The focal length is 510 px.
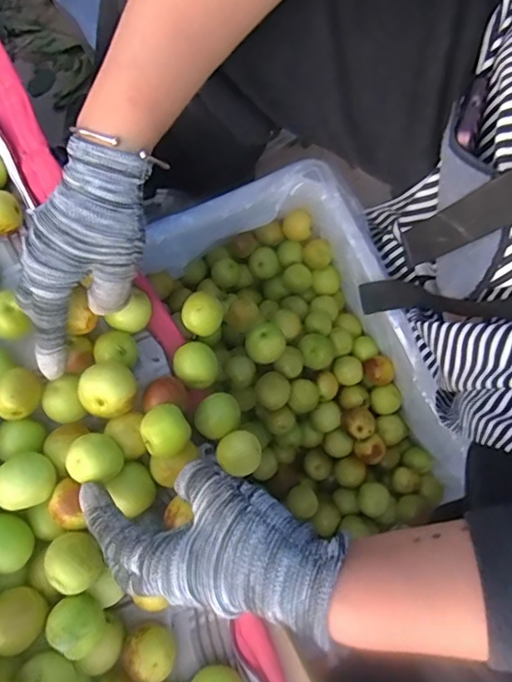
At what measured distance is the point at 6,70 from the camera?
0.360 meters

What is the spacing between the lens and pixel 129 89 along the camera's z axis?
0.271m

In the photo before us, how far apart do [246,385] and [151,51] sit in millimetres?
337

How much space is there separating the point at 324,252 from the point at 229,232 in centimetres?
10.9

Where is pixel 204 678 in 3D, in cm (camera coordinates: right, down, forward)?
(-3.3, 21.5, 33.7)

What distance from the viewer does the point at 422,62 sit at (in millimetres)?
371

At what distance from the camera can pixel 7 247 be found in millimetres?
380

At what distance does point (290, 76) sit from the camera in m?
0.376

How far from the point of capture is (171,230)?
51.7cm

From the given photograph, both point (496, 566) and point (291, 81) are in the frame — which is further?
point (291, 81)

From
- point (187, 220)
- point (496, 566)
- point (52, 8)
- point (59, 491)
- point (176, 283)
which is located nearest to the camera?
point (496, 566)

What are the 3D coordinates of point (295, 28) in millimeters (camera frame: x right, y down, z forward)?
(27, -216, 346)

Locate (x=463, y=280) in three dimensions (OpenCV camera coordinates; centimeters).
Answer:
(16.0, -4.7, 39.8)

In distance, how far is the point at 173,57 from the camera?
281mm

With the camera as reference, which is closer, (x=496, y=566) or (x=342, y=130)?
(x=496, y=566)

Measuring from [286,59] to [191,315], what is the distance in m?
0.198

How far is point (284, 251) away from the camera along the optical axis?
0.593 m

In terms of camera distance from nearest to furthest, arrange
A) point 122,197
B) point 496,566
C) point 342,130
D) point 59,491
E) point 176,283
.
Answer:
point 496,566
point 122,197
point 59,491
point 342,130
point 176,283

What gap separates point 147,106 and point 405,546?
0.883 ft

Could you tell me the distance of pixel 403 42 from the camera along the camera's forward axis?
362mm

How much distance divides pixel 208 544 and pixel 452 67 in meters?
0.365

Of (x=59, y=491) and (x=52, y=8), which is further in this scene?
(x=52, y=8)

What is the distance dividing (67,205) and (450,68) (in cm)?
29.3
